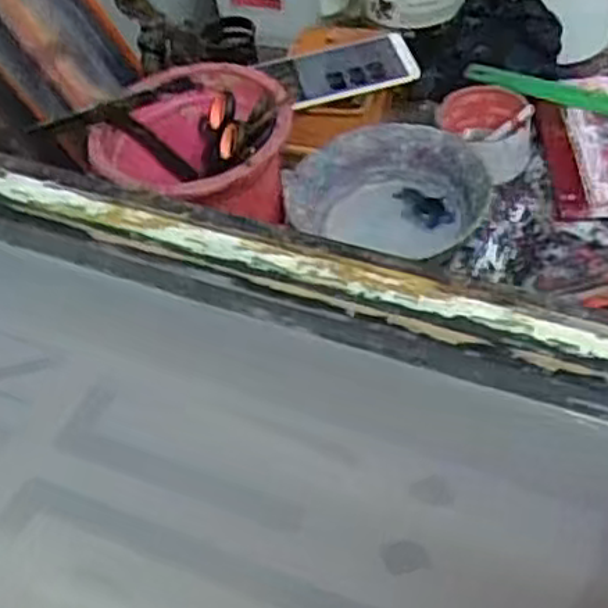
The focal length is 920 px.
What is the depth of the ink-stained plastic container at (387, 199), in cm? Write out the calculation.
Endpoints: (288, 170), (485, 218)
True span: about 16.5 cm
Span in the image = sqrt((485 - 288)^2 + (218 - 170)^2) = 203 px
Depth = focal length * true span / span in the image = 920 * 16.5 / 203 = 74.8 cm
